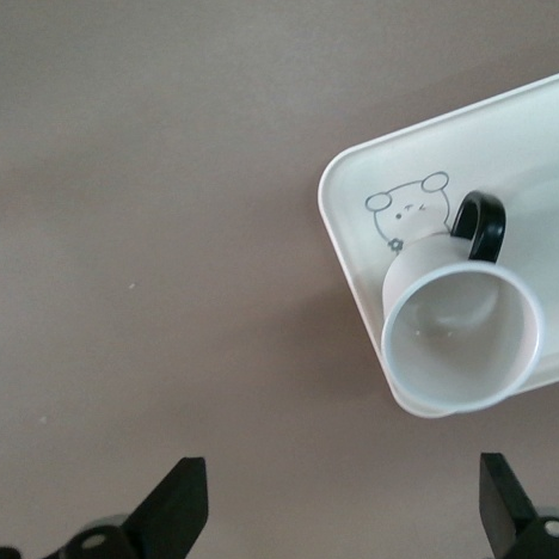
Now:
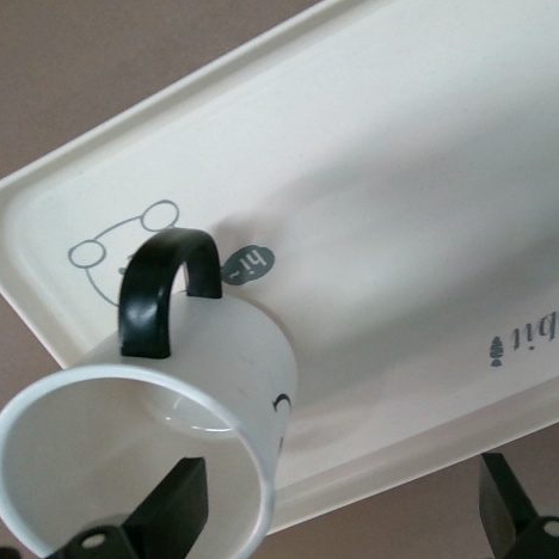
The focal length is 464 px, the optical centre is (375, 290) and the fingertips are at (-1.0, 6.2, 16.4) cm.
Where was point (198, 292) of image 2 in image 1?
[461, 234]
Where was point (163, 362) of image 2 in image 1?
[493, 263]
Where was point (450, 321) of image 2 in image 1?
out of view
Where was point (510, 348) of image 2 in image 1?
out of view
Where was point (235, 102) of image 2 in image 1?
[505, 116]
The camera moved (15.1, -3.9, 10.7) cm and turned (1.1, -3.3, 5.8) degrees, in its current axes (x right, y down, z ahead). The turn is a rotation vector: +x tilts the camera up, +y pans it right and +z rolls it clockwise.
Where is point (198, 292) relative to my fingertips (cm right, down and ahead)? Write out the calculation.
In image 1: (461, 234)
Lens distortion: small
Corrected for the turn = (461, 234) rotated by (-1.1, 3.3, -5.8) degrees = (483, 233)
Shift in x = 483 − 198 = 285 px
Pixels from centre = 483 − 375 = 108 px
Depth = (focal length × move right − pixels from centre × move ahead) / shift = (464 × 15.1 − 108 × 10.7) / 285 = (7006.4 − 1155.6) / 285 = 5850.8 / 285 = 20.5 cm
Right of the camera = (x − centre x) × depth / focal length = (198 − 375) × 20.5 / 464 = -7.8 cm
Down from the camera = (y − centre y) × depth / focal length = (292 − 290) × 20.5 / 464 = 0.1 cm
From the fingertips = (right, down, depth) − fingertips = (-7.8, 0.1, 20.5) − (-1.0, 6.2, 16.4) = (-6.8, -6.1, 4.1) cm
Between the fingers? no
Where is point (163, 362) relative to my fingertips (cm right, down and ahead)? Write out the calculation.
In image 1: (493, 263)
Lens distortion: small
Corrected for the turn = (493, 263) rotated by (-1.1, 3.3, -5.8) degrees = (519, 258)
Shift in x = 519 − 163 = 356 px
Pixels from centre = 519 − 375 = 144 px
Depth = (focal length × move right − pixels from centre × move ahead) / shift = (464 × 15.1 − 144 × 10.7) / 356 = (7006.4 − 1540.8) / 356 = 5465.6 / 356 = 15.4 cm
Right of the camera = (x − centre x) × depth / focal length = (163 − 375) × 15.4 / 464 = -7.0 cm
Down from the camera = (y − centre y) × depth / focal length = (362 − 290) × 15.4 / 464 = 2.4 cm
From the fingertips = (right, down, depth) − fingertips = (-7.0, 2.4, 15.4) − (-1.0, 6.2, 16.4) = (-6.0, -3.8, -1.0) cm
Between the fingers? no
